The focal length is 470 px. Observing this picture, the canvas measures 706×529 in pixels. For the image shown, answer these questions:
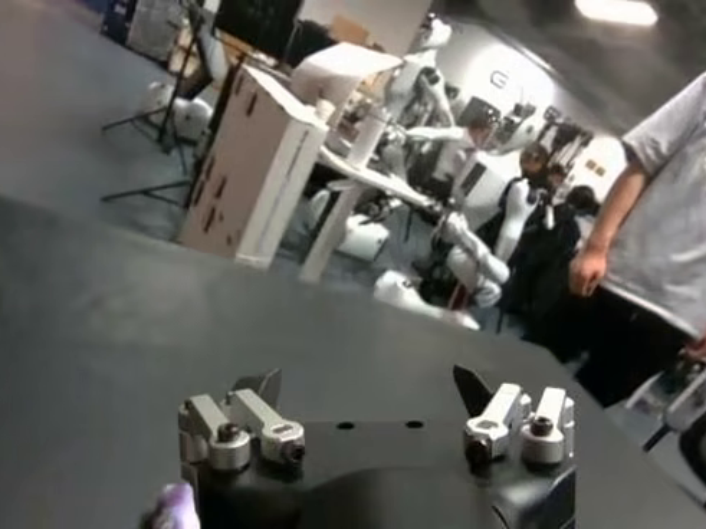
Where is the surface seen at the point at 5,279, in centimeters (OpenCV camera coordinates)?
(-27.8, 1.2, 37.3)

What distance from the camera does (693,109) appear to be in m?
1.193

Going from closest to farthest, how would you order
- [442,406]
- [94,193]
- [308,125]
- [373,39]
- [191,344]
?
[191,344]
[442,406]
[308,125]
[94,193]
[373,39]

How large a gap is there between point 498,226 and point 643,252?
0.866 meters

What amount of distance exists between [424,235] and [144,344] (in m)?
4.132

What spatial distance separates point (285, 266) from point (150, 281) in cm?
207.3

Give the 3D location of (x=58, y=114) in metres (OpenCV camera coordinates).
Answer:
(-1.804, -0.918, 2.862)

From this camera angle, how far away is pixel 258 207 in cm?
130.1

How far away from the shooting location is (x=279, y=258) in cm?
259.9

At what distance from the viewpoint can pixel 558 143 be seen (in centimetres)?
268.7

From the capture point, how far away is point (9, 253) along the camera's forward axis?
0.398 m

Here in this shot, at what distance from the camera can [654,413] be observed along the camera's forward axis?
314.0 centimetres

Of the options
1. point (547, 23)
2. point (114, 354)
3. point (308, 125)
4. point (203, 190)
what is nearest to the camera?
point (114, 354)

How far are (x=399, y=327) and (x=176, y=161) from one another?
2.886 metres

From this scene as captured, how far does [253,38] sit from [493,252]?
54.21 inches

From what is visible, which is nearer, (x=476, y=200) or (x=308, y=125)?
(x=308, y=125)

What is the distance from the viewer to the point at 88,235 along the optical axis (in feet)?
1.566

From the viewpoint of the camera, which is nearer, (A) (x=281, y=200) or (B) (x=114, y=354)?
(B) (x=114, y=354)

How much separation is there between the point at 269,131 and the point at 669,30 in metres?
5.897

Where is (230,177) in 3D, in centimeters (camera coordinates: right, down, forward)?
(-40.0, -28.4, 154.3)

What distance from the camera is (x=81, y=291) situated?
15.94 inches

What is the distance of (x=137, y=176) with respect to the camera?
2644mm

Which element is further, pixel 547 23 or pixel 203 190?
pixel 547 23
